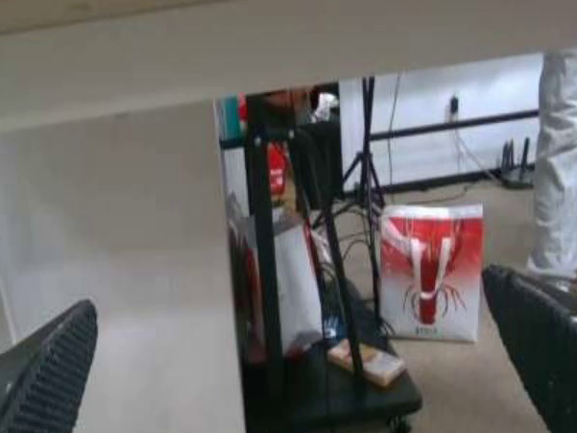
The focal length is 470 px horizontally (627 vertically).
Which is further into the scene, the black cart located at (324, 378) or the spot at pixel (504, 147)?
The spot at pixel (504, 147) is deeper.
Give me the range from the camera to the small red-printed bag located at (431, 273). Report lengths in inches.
Estimated at 55.8 inches.
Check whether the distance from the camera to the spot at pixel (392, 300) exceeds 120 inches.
no
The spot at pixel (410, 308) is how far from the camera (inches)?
57.3 inches or so.
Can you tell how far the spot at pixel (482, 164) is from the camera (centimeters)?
About 314.8 centimeters from the camera.
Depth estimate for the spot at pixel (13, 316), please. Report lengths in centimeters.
Looks like 86.8 centimeters.
